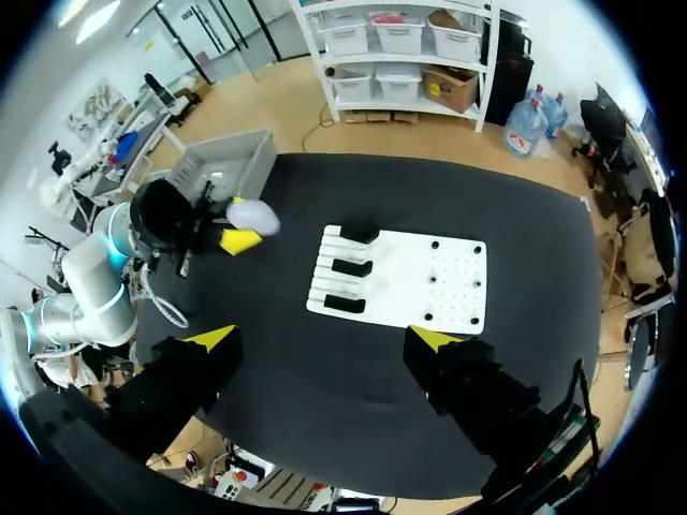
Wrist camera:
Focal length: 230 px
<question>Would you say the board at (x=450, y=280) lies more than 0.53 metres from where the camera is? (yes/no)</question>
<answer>no</answer>
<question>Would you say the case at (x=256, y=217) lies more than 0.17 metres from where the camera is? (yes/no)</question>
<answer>yes</answer>
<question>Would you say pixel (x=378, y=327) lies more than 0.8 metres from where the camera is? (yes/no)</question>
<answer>no</answer>
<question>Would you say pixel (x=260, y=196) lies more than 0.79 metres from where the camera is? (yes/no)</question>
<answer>no</answer>
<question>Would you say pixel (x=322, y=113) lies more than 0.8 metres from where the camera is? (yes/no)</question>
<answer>yes</answer>
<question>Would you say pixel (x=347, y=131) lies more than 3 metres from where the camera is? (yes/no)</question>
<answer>no</answer>
